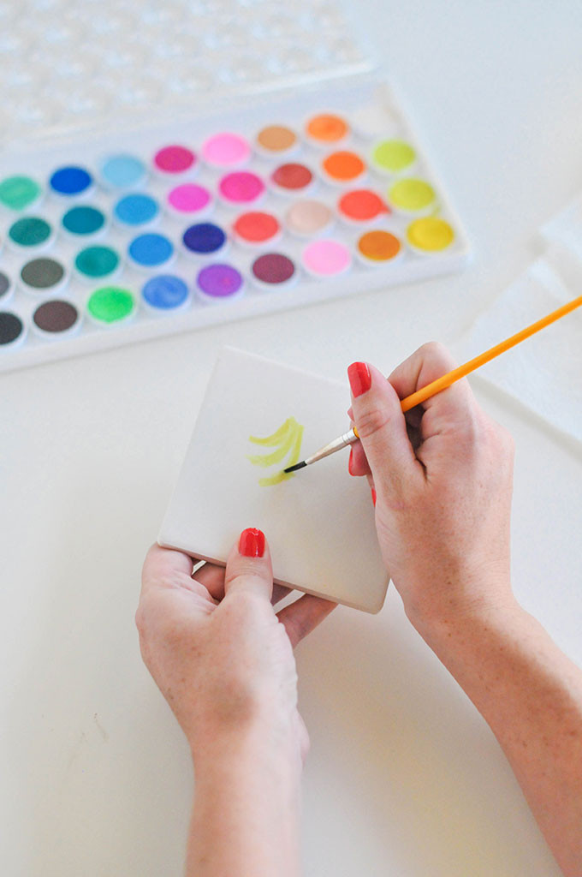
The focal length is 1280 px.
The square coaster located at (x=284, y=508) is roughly ten centimetres across.
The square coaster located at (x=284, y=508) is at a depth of sixty centimetres.
